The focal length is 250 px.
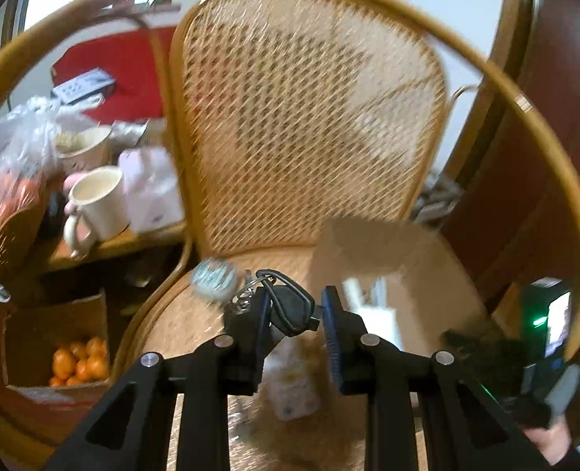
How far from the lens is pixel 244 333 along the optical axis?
0.087 m

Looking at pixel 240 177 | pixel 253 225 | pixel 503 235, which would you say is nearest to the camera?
pixel 240 177

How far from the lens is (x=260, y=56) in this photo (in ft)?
0.743

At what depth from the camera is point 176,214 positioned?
1.220 ft

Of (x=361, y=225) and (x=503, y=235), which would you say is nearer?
(x=361, y=225)

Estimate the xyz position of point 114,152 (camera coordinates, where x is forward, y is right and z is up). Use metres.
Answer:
(0.456, -0.422, 0.196)

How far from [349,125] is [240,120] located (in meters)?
0.141

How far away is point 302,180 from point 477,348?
30.6 cm

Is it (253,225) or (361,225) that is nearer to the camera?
(361,225)

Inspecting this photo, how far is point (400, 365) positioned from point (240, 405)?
21.7 centimetres

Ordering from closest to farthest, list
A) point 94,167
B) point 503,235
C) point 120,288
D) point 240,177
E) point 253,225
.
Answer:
1. point 240,177
2. point 253,225
3. point 94,167
4. point 120,288
5. point 503,235

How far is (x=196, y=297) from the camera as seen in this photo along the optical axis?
30.5cm

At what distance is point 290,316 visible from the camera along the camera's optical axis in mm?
123

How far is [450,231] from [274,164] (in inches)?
42.77

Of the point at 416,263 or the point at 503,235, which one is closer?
the point at 416,263

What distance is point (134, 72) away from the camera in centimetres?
98.8

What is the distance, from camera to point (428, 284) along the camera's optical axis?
0.306 meters

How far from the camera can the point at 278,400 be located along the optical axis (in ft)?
0.675

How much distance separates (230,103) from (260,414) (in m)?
0.339

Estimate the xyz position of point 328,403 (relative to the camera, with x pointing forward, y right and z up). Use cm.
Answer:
(21.4, 3.9, -17.7)

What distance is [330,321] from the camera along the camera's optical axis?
95mm

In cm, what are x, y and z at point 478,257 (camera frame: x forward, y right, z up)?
(90.8, 87.7, -10.7)

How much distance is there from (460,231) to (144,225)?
1226 mm
